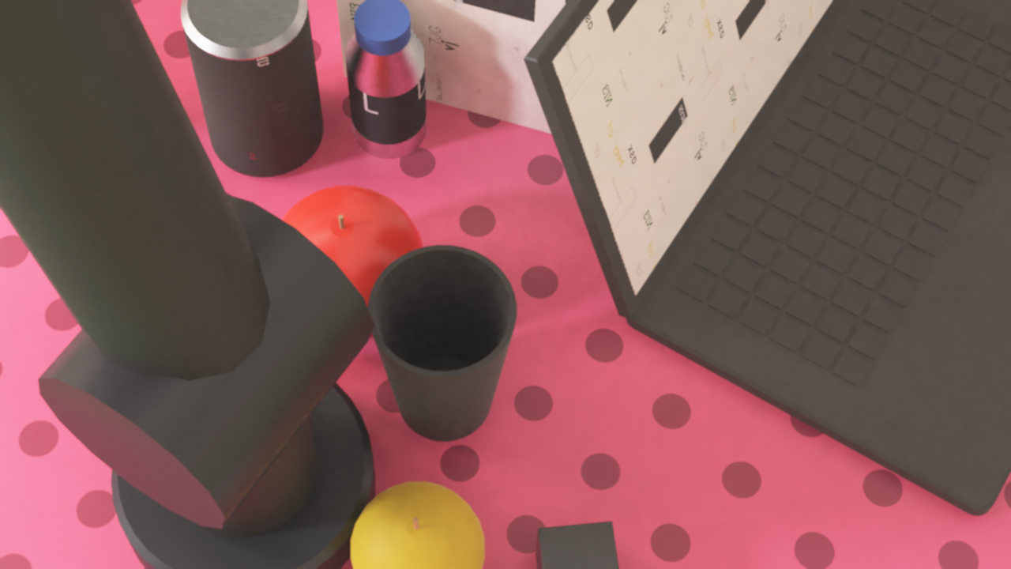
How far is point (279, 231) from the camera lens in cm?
71.4

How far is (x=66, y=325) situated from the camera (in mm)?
919

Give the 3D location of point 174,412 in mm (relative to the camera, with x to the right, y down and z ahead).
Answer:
(-134, 51, 678)

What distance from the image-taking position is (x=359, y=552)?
812mm

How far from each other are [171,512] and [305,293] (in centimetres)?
18.2

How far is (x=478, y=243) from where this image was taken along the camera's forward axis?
0.950m

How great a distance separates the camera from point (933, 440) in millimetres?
884

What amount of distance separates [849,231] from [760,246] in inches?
2.05

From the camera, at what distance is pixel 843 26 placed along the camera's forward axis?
1013 mm

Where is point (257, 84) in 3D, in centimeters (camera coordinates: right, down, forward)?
(-13.0, -10.5, 88.3)

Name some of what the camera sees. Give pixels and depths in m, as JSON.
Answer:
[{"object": "laptop", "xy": [808, 208], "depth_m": 0.951}, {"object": "cup", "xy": [443, 333], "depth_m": 0.890}]

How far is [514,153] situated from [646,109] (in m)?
0.134

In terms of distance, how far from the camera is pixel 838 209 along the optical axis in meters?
0.951

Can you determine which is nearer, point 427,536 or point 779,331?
point 427,536

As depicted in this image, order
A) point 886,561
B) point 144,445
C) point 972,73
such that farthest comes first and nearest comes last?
point 972,73, point 886,561, point 144,445

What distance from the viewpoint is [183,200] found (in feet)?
2.038

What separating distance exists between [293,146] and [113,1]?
0.385 metres

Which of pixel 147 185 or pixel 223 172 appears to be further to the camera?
pixel 223 172
